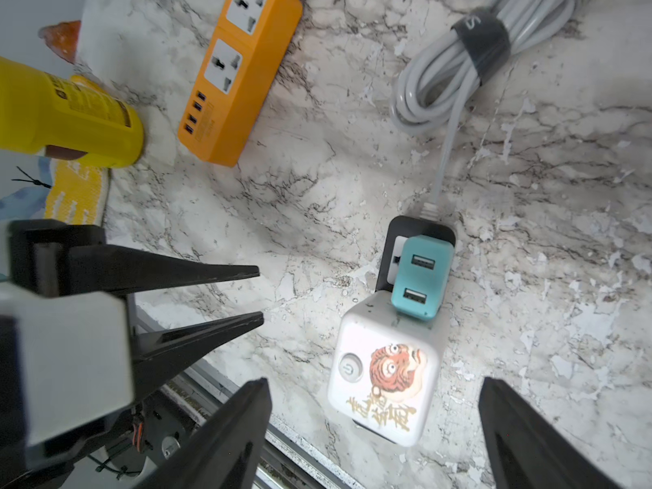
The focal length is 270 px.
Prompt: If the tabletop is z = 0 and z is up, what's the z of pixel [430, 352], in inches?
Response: about 4 inches

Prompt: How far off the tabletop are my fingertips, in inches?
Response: about 6 inches

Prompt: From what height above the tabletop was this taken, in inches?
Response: about 9 inches

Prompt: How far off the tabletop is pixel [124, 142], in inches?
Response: about 1 inch

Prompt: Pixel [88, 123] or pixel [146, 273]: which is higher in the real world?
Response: pixel [146, 273]

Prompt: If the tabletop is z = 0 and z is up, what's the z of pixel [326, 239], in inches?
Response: about 0 inches

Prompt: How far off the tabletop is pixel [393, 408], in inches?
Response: about 4 inches

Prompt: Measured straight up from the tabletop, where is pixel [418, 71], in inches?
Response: about 2 inches

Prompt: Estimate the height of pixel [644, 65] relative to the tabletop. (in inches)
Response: about 0 inches

